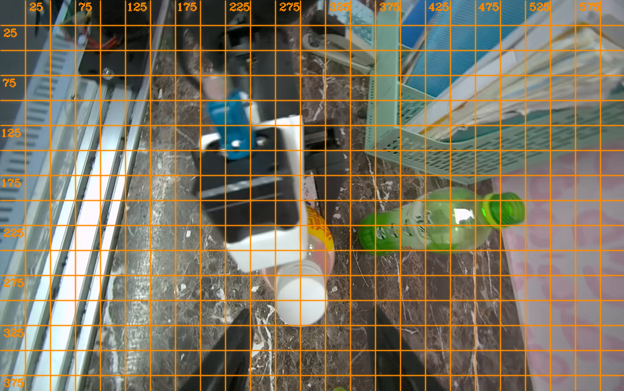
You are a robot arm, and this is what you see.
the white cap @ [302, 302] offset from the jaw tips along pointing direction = 2.0cm
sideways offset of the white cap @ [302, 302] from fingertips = 0.5cm left
